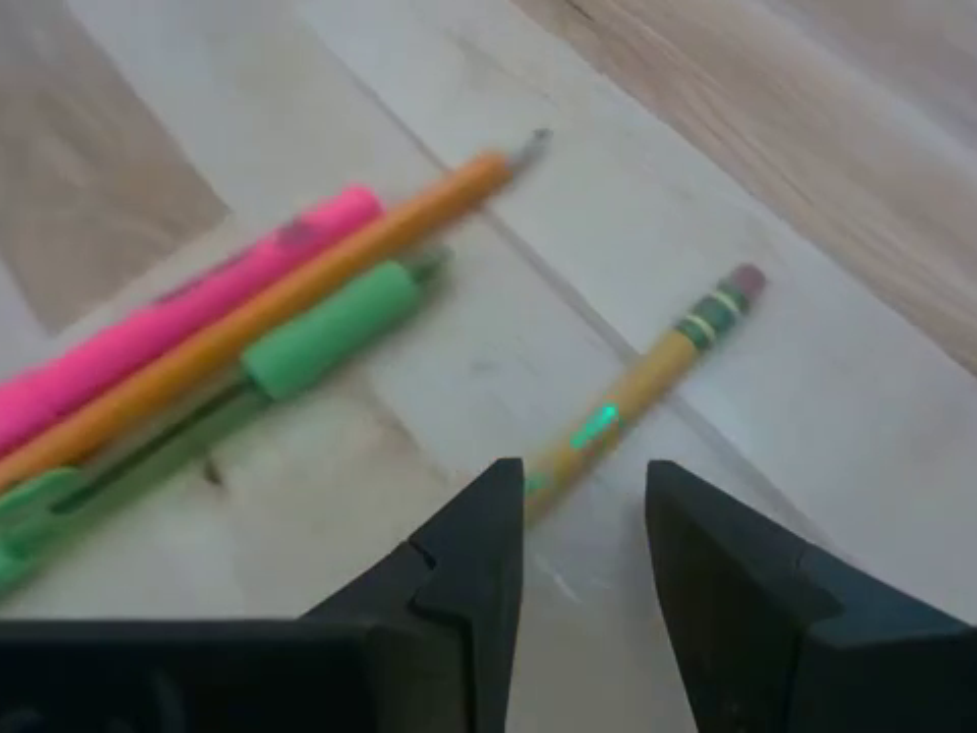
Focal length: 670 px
Only counting the approach direction, the yellow pencil at pixel (654, 377) is forward of the fingertip plane by 2.1 cm.
The lateral offset of the yellow pencil at pixel (654, 377) from the gripper fingertips is 1.4 cm to the right.
Seen from the hand camera, aiming at the yellow pencil at pixel (654, 377) calls for a shift up.
